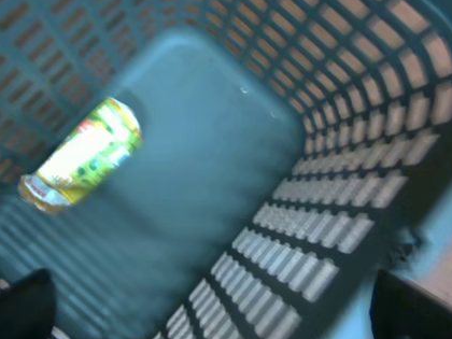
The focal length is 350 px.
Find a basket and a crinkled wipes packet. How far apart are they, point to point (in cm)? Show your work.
Basket: at (330, 88), depth: about 34.1 cm
Crinkled wipes packet: at (103, 140), depth: about 36.8 cm
Gap across the image: about 23.5 cm
Depth gap = 36.8 - 34.1 = 2.7 cm
Straight-line distance = sqrt(gap across the image^2 + depth gap^2) = sqrt(23.5^2 + 2.7^2) = 23.7 cm
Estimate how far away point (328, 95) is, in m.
0.350
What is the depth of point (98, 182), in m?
0.390
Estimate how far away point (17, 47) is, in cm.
25.4
